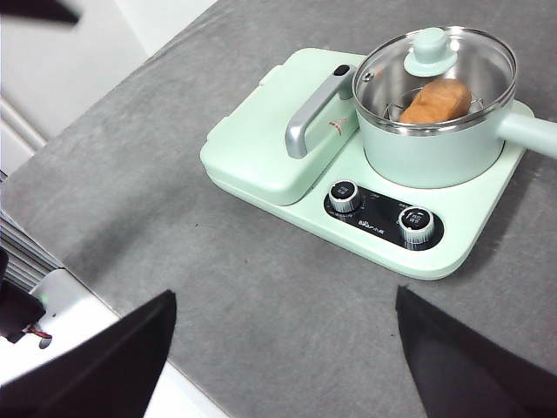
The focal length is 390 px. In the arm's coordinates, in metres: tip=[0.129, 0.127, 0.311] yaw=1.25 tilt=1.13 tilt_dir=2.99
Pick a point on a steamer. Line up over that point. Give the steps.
Steamer: at (432, 131)
Spot straight below the gripper: below the picture
Error right in the picture ≈ 0.089 m
Error up in the picture ≈ 0.236 m
Picture right, in the arm's axes = (cos(yaw), sin(yaw)) = (cos(1.25), sin(1.25)) = (0.315, 0.949)
Picture up, in the arm's axes = (-sin(yaw), cos(yaw)) = (-0.949, 0.315)
Move = error right × picture right + error up × picture up = 0.089 × (0.315, 0.949) + 0.236 × (-0.949, 0.315) = (-0.196, 0.159) m
Target = tip + move = (0.129, 0.127) + (-0.196, 0.159) = (-0.067, 0.286) m
Length of the move = √((-0.196)² + 0.159²) = 0.252 m
Lined up before the move (within 0.02 m)? 0.252 ≥ 0.02, so no
